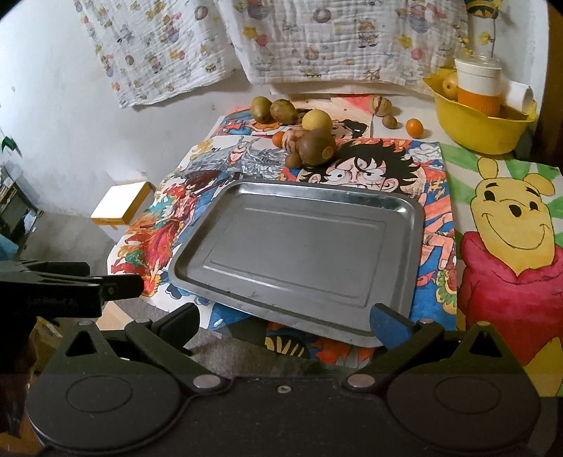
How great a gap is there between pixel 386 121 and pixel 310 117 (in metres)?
0.144

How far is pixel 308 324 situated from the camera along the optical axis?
0.246 meters

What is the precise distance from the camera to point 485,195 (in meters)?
0.296

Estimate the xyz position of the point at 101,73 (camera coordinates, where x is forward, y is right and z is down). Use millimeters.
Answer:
(597, -634, -579)

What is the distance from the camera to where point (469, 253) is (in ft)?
0.835

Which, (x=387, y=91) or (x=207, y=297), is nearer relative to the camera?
(x=207, y=297)

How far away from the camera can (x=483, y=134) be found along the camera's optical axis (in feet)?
0.960

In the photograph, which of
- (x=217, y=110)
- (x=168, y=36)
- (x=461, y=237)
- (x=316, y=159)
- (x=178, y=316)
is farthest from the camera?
(x=217, y=110)

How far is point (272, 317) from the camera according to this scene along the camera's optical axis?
10.26 inches

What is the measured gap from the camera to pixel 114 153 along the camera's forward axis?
3.214ft

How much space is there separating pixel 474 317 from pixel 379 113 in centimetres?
41.8

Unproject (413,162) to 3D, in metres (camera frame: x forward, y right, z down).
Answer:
(0.370, 0.204, -0.126)

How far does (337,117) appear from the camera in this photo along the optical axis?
504mm

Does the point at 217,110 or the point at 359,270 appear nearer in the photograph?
the point at 359,270

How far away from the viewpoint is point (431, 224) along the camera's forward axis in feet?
0.915

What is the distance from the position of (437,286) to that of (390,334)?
6.18 inches

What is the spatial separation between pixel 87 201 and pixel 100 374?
215.4 centimetres

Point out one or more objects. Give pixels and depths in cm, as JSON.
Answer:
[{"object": "yellow fruit", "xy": [316, 120], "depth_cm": 43.2}, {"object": "bare metal tray", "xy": [411, 225], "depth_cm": 29.1}, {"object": "yellow bowl", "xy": [475, 130], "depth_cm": 29.8}, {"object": "lone orange", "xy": [414, 127], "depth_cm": 39.0}, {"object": "brown round fruit", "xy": [318, 146], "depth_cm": 38.5}]
